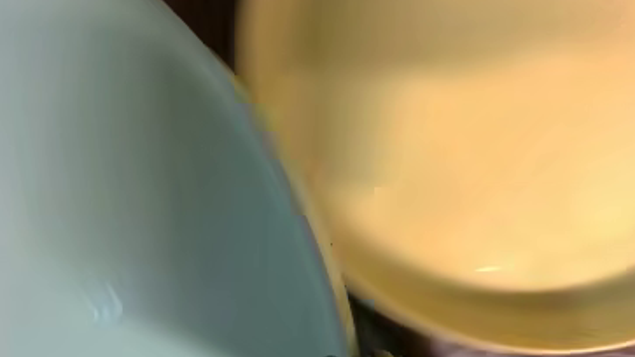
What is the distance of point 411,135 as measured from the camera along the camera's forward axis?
199 mm

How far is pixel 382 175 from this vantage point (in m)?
0.203

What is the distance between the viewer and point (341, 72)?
201 millimetres

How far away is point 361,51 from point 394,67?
13 millimetres

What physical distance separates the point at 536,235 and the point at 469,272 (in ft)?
0.086

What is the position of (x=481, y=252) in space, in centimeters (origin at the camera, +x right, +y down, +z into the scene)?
(5.8, 2.6, 19.8)

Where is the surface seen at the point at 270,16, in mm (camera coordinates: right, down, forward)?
(-15, -54, 191)

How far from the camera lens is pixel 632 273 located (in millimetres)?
183

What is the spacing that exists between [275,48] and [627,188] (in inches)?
4.97

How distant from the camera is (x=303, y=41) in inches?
7.82

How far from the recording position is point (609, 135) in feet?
0.598

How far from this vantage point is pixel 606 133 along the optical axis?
0.599ft

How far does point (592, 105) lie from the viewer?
183 millimetres

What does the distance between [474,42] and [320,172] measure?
0.069 m

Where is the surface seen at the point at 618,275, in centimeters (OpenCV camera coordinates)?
(10.1, 3.3, 18.5)

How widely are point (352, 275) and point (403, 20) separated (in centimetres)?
8.9

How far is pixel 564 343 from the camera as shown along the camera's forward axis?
175 millimetres

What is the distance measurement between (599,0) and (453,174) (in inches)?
2.84
